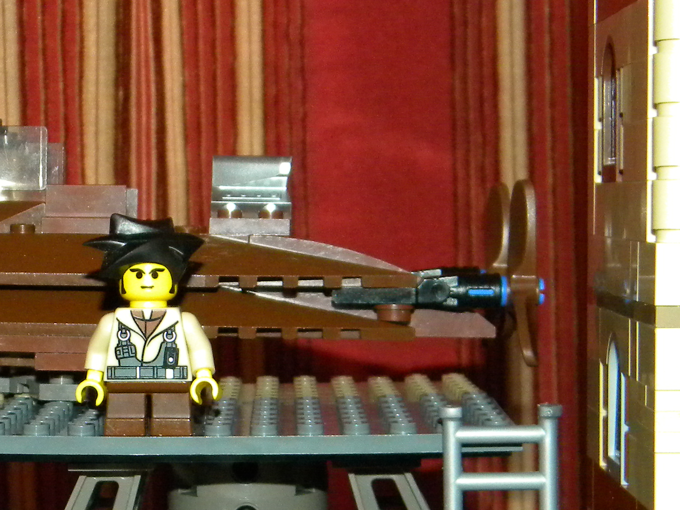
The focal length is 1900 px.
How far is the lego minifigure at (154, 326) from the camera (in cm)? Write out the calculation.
Edges: (120, 213), (118, 436)
Actual size ≈ 4.0 cm
Apparent size = √((120 − 118)² + (436 − 213)²) = 223 px
Depth = focal length × actual size / apparent size = 1900 × 4.0 / 223 = 34.1 cm
